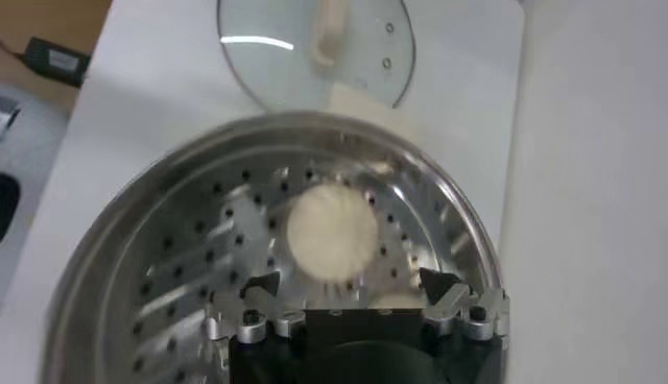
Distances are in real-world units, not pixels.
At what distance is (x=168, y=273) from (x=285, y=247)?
91 mm

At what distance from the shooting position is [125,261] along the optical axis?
0.247m

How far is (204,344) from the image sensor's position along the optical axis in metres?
0.259

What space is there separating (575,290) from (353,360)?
1.383ft

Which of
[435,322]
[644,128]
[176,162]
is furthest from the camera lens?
[644,128]

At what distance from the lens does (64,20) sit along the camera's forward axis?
108.2 cm

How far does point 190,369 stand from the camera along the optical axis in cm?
25.4

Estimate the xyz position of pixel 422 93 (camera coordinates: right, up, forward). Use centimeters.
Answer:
(13.0, 15.9, 52.0)

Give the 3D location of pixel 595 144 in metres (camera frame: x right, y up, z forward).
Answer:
(0.343, 0.071, 0.451)

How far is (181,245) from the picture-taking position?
264 mm

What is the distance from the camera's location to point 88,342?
21.7cm

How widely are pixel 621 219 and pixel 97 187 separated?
23.74 inches

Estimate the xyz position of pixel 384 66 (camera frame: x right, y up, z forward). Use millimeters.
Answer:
(71, 195, 506)

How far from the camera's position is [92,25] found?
110.6 cm

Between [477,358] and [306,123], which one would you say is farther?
[306,123]

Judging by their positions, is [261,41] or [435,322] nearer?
[435,322]

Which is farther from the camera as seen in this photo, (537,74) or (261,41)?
(537,74)

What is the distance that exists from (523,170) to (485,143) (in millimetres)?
74

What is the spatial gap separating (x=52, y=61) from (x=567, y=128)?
1361mm

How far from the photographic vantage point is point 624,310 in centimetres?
37.6

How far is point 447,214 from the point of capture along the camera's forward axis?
11.02 inches

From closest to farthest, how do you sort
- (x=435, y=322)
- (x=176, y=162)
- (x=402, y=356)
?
(x=402, y=356), (x=435, y=322), (x=176, y=162)

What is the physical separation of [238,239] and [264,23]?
32.6 centimetres
